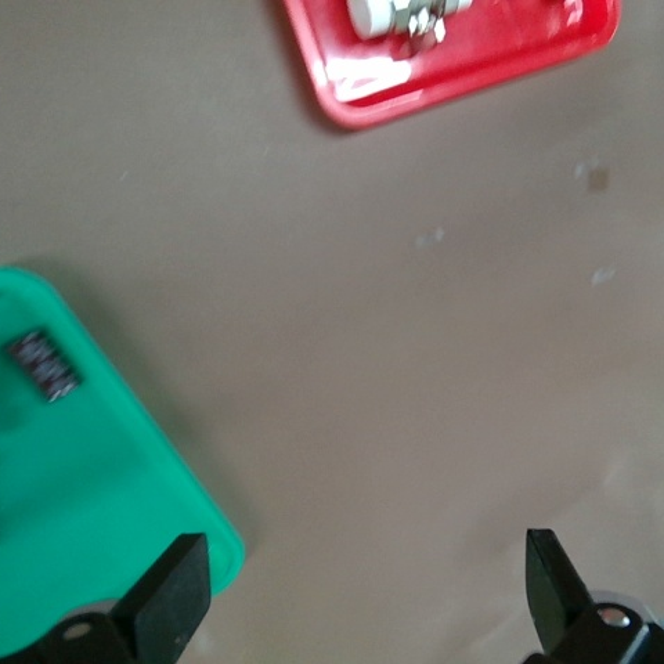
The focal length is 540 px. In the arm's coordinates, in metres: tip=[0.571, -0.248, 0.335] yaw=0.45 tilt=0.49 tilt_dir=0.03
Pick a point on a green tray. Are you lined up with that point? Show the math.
Green tray: at (75, 491)
Going straight down, the gripper lands at: (218, 314)
Gap right in the image ≈ -0.130 m
Gap up in the image ≈ -0.133 m
Image right, in the arm's axes = (cos(yaw), sin(yaw)) = (cos(0.45), sin(0.45)) = (0.900, 0.435)
Image up, in the arm's axes = (-sin(yaw), cos(yaw)) = (-0.435, 0.900)
Move = gap right × image right + gap up × image up = -0.130 × (0.900, 0.435) + (-0.133) × (-0.435, 0.900) = (-0.059, -0.176) m
Goal = tip + move = (0.571, -0.248) + (-0.059, -0.176) = (0.512, -0.424) m
Length of the move = √((-0.059)² + (-0.176)²) = 0.186 m
Lined up (within 0.02 m)? 0.186 ≥ 0.02, so no
